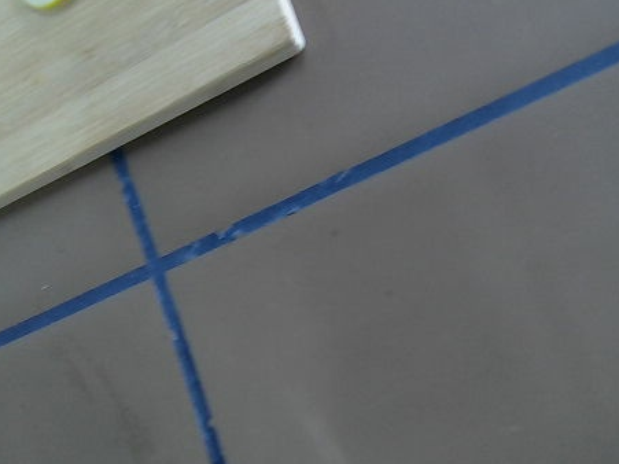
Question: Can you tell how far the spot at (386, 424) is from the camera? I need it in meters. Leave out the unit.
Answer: 0.355

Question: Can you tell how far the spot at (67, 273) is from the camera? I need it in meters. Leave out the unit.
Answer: 0.429

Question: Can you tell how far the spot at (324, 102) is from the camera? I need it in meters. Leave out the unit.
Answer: 0.378

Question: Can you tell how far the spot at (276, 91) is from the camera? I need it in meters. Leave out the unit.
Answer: 0.388

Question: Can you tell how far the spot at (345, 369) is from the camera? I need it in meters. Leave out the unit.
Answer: 0.364

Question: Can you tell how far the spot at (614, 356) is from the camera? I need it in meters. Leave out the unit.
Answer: 0.320

